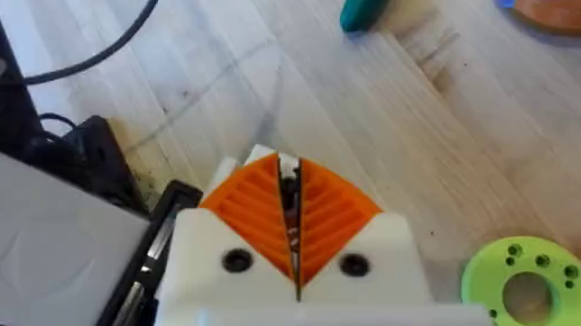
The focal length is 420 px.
Q1. What's the distance to the lime-green disc near (x=530, y=290) from the camera position?
Options: 6 inches | 26 inches | 12 inches | 54 inches
A1. 12 inches

Q2. From where this photo was taken, how far away is point (x=349, y=293)?
Options: 3 inches | 5 inches
A2. 5 inches

Q3. Give me the depth of point (x=449, y=30).
Options: 25 inches | 15 inches
A3. 15 inches

Q4. Find the depth of point (x=285, y=5).
Options: 16 inches | 10 inches | 43 inches | 27 inches
A4. 16 inches

Q5. What's the camera's distance to point (x=564, y=63)?
Options: 7 inches | 27 inches | 14 inches
A5. 14 inches

